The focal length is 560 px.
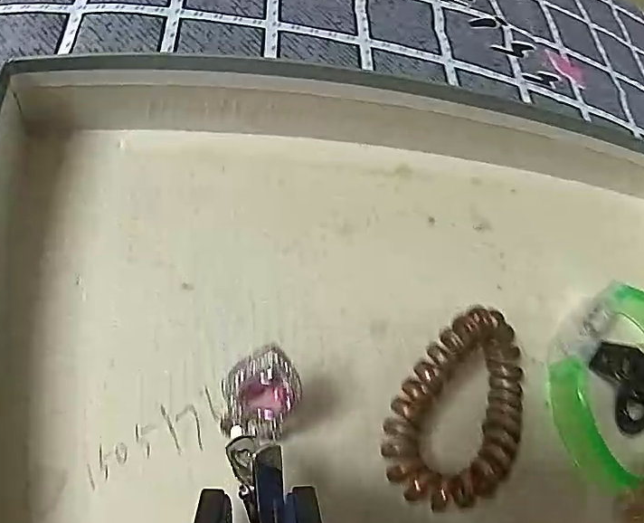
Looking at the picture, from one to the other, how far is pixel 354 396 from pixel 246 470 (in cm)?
4.0

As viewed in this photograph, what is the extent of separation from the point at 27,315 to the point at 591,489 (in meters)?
0.19

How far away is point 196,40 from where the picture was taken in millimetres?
204

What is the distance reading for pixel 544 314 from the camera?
190mm

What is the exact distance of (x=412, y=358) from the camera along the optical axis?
166mm

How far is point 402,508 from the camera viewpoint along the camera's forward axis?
0.477ft

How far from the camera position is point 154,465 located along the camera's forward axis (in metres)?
0.13

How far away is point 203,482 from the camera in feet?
0.44

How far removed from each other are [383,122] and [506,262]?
0.07 m

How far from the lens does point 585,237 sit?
21.4 centimetres

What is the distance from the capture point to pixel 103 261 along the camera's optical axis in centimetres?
15.3

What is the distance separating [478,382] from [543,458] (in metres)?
0.04

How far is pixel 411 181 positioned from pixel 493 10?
0.475ft

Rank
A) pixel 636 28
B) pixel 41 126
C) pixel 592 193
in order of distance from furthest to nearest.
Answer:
1. pixel 636 28
2. pixel 592 193
3. pixel 41 126

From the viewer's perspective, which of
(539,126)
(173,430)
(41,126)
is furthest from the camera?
(539,126)

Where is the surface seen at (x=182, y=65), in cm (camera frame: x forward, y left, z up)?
(15.6, 4.0, 6.0)

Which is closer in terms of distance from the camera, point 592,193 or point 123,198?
point 123,198

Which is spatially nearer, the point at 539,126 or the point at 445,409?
the point at 445,409

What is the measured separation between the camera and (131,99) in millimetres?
163

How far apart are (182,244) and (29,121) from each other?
66mm

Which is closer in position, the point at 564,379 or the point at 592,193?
the point at 564,379

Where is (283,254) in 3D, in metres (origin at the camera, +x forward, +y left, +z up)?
(0.170, 0.012, 0.002)

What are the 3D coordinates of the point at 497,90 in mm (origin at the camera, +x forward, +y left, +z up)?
(241, -81, 81)
